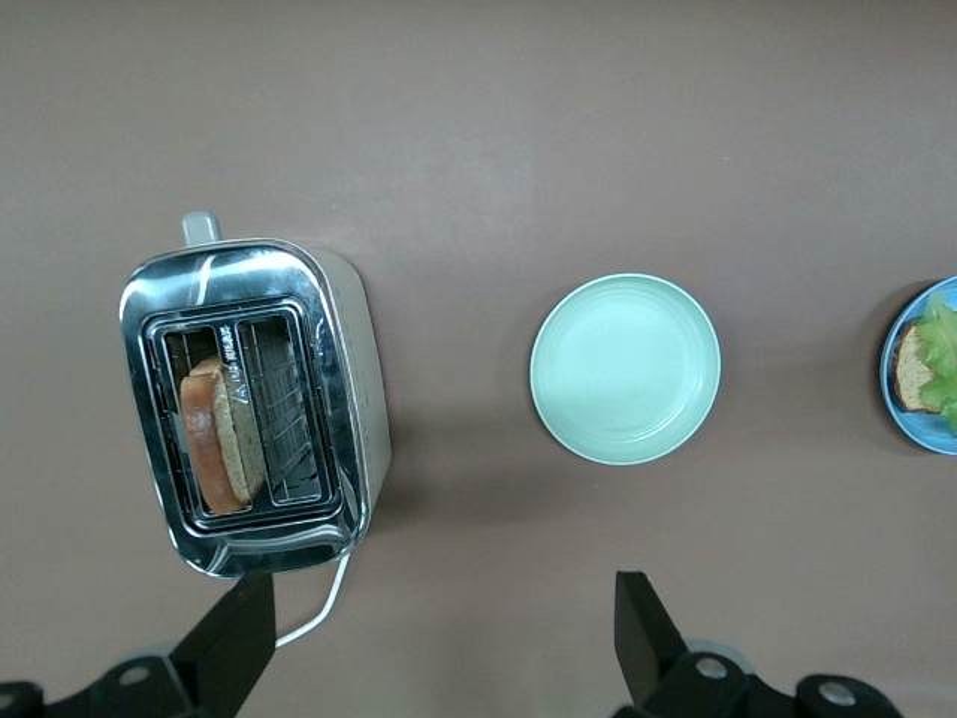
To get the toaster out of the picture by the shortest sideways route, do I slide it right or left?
left
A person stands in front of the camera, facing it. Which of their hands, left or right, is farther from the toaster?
left
